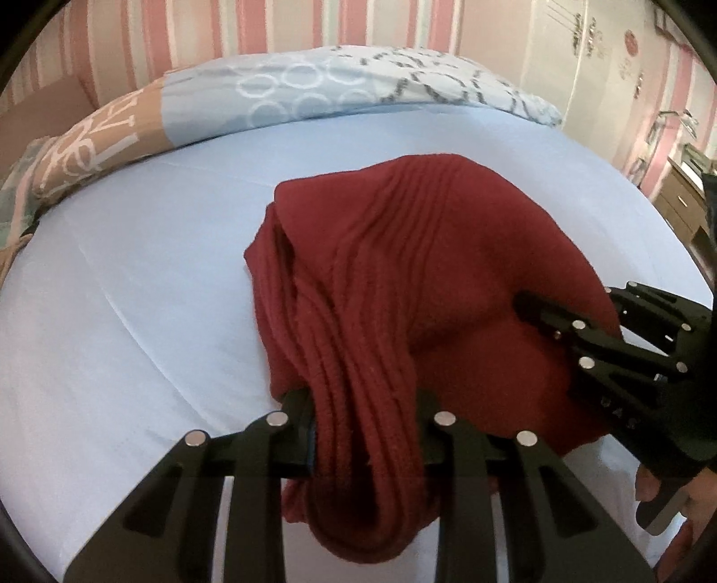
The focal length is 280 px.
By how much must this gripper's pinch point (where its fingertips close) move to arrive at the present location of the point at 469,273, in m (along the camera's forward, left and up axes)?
(0.000, -0.056, 0.045)

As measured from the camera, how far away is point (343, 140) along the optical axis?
431mm

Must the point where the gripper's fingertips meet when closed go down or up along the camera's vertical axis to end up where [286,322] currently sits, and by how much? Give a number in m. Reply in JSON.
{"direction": "up", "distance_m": 0.023}

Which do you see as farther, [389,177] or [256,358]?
[256,358]

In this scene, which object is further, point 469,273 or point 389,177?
point 389,177

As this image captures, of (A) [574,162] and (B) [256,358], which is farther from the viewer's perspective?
(A) [574,162]

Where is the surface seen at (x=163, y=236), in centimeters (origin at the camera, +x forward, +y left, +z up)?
(27.6, 24.4, 7.3)

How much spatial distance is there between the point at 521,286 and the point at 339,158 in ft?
1.121

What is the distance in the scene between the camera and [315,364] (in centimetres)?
9.2

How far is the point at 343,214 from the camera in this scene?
13.5cm

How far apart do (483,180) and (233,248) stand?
0.773ft

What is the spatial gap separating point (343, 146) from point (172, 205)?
0.288m

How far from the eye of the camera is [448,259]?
0.131 metres

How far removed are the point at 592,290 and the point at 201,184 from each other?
474 millimetres

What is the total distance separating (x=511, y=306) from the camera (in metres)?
0.133

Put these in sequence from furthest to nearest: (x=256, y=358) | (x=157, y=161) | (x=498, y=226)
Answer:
1. (x=157, y=161)
2. (x=256, y=358)
3. (x=498, y=226)

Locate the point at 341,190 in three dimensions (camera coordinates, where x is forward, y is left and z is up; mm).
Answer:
(151, 10, 60)

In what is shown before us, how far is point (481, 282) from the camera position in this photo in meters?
0.131

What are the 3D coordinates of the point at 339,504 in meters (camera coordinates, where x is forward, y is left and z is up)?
(0.066, 0.006, -0.064)

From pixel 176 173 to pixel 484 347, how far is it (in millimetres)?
534

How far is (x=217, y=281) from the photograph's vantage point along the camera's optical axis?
0.232 meters

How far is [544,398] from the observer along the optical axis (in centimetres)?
9.9

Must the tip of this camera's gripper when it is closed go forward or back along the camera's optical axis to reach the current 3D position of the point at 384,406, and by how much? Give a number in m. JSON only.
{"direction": "back", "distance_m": 0.051}

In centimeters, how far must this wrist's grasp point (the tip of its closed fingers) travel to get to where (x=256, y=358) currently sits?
9.5

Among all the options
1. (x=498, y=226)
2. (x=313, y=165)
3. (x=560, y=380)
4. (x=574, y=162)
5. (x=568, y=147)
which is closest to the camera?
(x=560, y=380)

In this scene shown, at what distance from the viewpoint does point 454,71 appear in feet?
1.959

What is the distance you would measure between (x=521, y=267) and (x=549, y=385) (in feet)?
0.214
